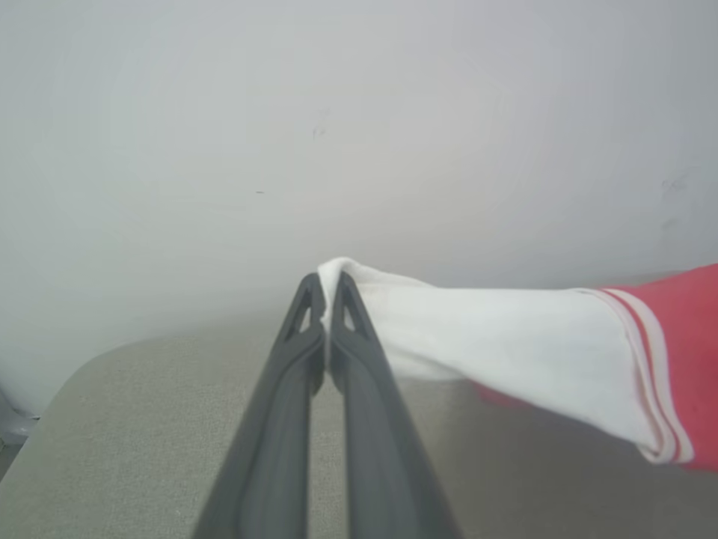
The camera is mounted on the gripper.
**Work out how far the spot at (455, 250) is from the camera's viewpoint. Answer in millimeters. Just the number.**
724

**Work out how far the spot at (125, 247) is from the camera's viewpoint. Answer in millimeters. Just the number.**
608

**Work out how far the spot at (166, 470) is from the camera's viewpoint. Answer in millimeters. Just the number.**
350

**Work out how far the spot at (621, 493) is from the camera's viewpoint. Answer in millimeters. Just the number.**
323

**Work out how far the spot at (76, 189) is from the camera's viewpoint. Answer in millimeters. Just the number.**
550

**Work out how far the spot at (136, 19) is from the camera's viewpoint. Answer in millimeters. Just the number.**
463

